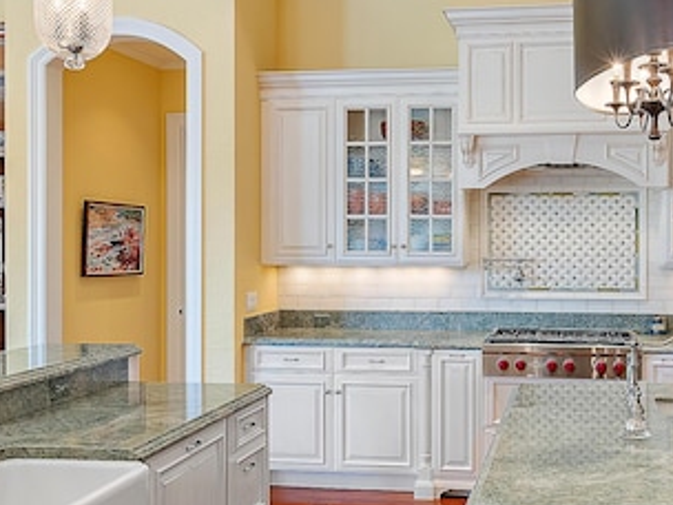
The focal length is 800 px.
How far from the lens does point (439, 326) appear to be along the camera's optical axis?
5321 mm

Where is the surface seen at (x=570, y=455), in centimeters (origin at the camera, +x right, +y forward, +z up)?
(65, 216, -57)

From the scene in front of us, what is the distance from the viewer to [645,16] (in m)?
1.71

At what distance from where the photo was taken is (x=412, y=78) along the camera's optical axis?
5.09 metres

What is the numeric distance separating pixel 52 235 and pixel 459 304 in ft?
8.43

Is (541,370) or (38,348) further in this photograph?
(541,370)

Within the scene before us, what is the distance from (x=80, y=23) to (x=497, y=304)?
121 inches

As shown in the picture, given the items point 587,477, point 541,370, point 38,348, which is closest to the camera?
point 587,477

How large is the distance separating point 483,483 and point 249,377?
3228 mm

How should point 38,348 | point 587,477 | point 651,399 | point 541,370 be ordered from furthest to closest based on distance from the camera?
1. point 541,370
2. point 38,348
3. point 651,399
4. point 587,477

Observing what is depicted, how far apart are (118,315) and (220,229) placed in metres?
1.52

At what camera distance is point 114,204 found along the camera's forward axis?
586cm

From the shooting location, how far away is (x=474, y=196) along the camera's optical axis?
522 centimetres

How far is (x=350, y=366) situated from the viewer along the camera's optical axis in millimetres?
4902

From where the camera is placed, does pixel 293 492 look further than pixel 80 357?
Yes

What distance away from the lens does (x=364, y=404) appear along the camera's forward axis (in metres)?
4.88

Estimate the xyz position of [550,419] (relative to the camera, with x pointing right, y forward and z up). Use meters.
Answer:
(0.71, 2.60, -0.56)

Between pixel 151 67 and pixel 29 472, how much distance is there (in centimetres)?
461

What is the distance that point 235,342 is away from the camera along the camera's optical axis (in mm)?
4926

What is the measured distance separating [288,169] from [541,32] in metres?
1.83

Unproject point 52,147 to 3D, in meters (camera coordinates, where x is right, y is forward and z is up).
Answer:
(-1.69, 5.13, 0.64)

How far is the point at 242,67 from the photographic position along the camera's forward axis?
5.04m
